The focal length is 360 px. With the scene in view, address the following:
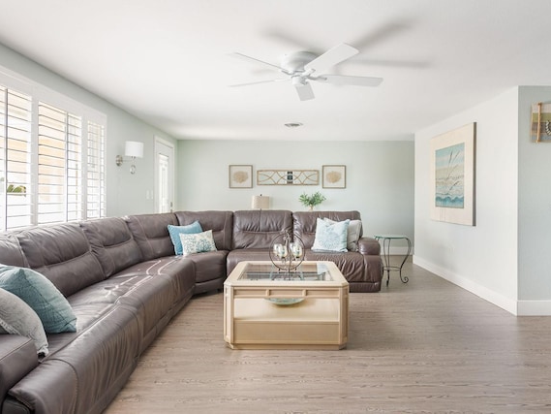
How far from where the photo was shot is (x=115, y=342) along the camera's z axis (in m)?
2.03

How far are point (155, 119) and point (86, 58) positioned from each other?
2.46m

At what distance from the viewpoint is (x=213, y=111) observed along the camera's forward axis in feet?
16.1

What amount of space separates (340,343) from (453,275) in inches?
117

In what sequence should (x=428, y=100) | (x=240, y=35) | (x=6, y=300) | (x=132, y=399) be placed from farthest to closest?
(x=428, y=100), (x=240, y=35), (x=132, y=399), (x=6, y=300)

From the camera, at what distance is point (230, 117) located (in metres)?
5.27

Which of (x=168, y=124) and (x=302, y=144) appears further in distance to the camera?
(x=302, y=144)

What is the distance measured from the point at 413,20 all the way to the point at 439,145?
345 centimetres

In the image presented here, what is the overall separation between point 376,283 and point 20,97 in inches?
161

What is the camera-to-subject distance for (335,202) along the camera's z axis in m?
7.41

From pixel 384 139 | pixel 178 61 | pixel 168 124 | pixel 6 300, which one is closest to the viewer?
pixel 6 300

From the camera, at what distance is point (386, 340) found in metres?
2.93

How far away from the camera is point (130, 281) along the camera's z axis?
3.11 meters

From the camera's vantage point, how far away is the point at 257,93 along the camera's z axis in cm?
400

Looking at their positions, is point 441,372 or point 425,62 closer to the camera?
point 441,372

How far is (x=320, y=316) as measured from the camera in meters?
2.88

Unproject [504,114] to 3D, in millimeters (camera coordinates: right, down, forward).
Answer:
(2451, -987, 3871)

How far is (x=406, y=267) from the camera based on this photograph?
6.11 meters

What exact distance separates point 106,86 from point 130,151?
3.47 ft

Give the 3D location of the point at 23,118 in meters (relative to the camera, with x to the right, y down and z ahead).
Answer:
(-2.12, -0.74, 3.05)

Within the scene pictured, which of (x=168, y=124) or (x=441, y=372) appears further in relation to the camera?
(x=168, y=124)

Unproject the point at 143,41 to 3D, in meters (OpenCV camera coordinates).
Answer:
(-0.97, -1.22, 2.67)

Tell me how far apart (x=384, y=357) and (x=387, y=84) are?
255 cm
